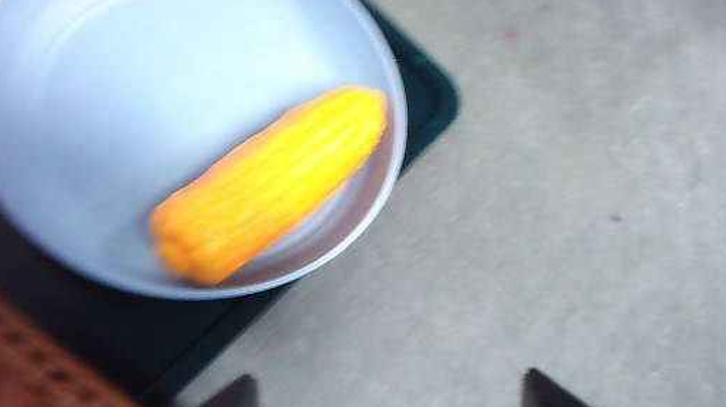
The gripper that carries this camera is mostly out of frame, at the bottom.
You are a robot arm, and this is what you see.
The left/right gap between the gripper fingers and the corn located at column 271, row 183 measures 6 cm left.
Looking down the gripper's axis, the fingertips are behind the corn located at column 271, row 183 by 18 cm.
